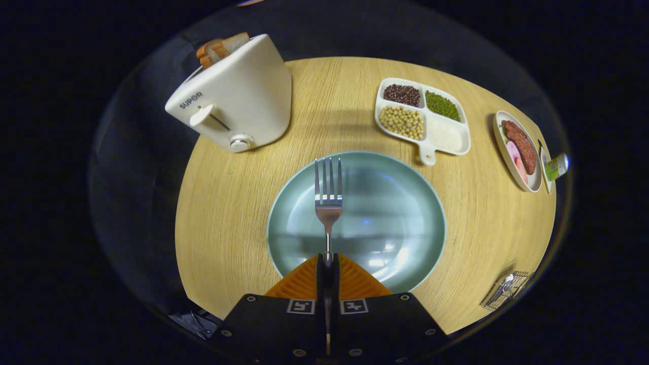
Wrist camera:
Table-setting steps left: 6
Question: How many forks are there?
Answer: Just one fork.

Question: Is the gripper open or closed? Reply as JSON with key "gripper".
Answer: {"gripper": "closed"}

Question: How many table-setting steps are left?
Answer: There are 6 table-setting steps left.

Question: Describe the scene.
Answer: A gripper with orange fingers is over a light wooden table with a pale green plate. Around it are a white kitchen appliance with bread in the top, a divided white dish of beans and grains, and an oval dish of meat-like food. The surroundings are dark.

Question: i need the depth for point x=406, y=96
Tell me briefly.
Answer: Roughly 8.5 in from the viewpoint.

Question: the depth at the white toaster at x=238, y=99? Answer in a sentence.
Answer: Its depth is about 5.0 in.

